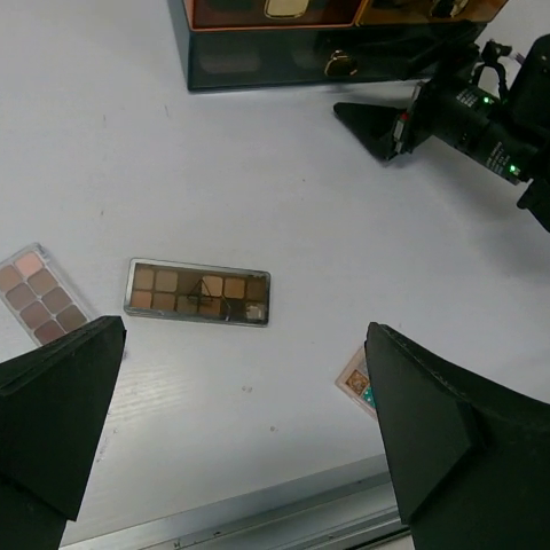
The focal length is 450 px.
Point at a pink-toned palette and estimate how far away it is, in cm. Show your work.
Location: (29, 283)
Opposite edges: (13, 313), (64, 278)
Span in pixels = sqrt((64 - 13)**2 + (313 - 278)**2) = 62 px
Physical span ~ 5.0 cm
Depth = focal length * physical span / span in pixels = 450 * 5.0 / 62 = 36.3 cm
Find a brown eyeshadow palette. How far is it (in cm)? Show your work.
Location: (164, 289)
Opposite edges: (127, 286), (268, 300)
Span in pixels = sqrt((268 - 127)**2 + (300 - 286)**2) = 142 px
Physical span ~ 12.8 cm
Depth = focal length * physical span / span in pixels = 450 * 12.8 / 142 = 40.6 cm
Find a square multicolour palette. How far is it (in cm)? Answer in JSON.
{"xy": [353, 380], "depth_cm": 41.3}
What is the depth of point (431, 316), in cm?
45.0
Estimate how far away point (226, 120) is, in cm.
47.8
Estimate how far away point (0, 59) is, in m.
0.45
